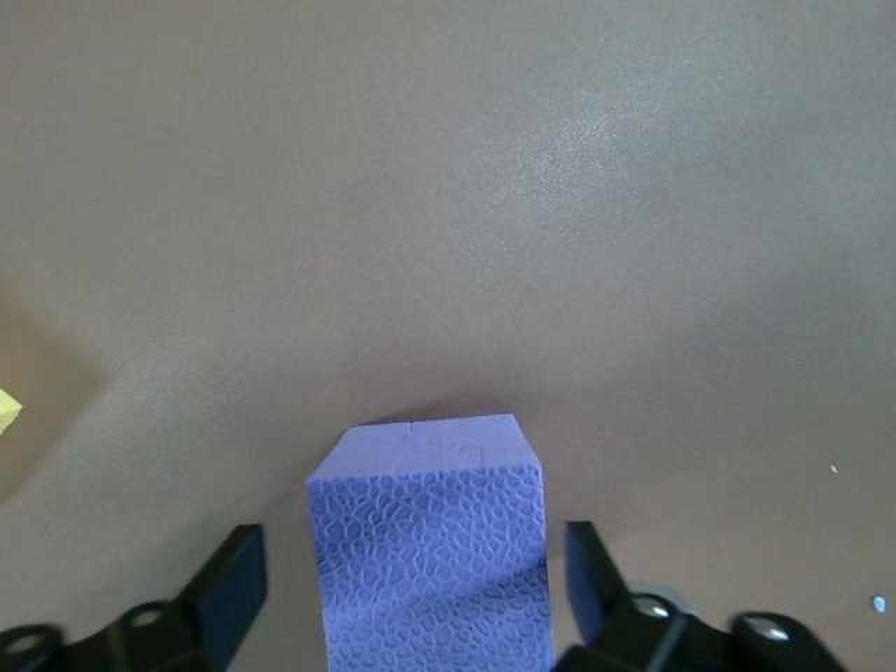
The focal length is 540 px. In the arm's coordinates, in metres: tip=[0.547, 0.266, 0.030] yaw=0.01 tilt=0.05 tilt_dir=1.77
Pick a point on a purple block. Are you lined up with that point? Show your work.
Purple block: at (427, 510)
Where the gripper would land: (415, 535)
Offset right in the image ≈ 0.005 m
Offset up in the image ≈ 0.019 m
Image right, in the arm's axes = (cos(yaw), sin(yaw)) = (cos(0.01), sin(0.01)) = (1.000, 0.010)
Image up, in the arm's axes = (-sin(yaw), cos(yaw)) = (-0.010, 1.000)
Move = offset right * image right + offset up * image up = 0.005 * (1.000, 0.010) + 0.019 * (-0.010, 1.000) = (0.005, 0.019) m
New position = tip + move = (0.547, 0.266) + (0.005, 0.019) = (0.552, 0.285) m
Distance to move = sqrt(0.005^2 + 0.019^2) = 0.01965 m
Lined up (within 0.02 m)? 0.01965 < 0.02, so yes
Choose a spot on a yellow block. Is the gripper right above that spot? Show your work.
Yellow block: at (10, 406)
Where the gripper would land: (415, 535)
Offset right in the image ≈ -0.145 m
Offset up in the image ≈ 0.035 m
Image right, in the arm's axes = (cos(yaw), sin(yaw)) = (cos(0.01), sin(0.01)) = (1.000, 0.010)
Image up, in the arm's axes = (-sin(yaw), cos(yaw)) = (-0.010, 1.000)
Move = offset right * image right + offset up * image up = -0.145 * (1.000, 0.010) + 0.035 * (-0.010, 1.000) = (-0.145, 0.034) m
New position = tip + move = (0.547, 0.266) + (-0.145, 0.034) = (0.402, 0.300) m
Distance to move = sqrt((-0.145)^2 + 0.034^2) = 0.149 m
Lined up (within 0.02 m)? 0.149 >= 0.02, so no
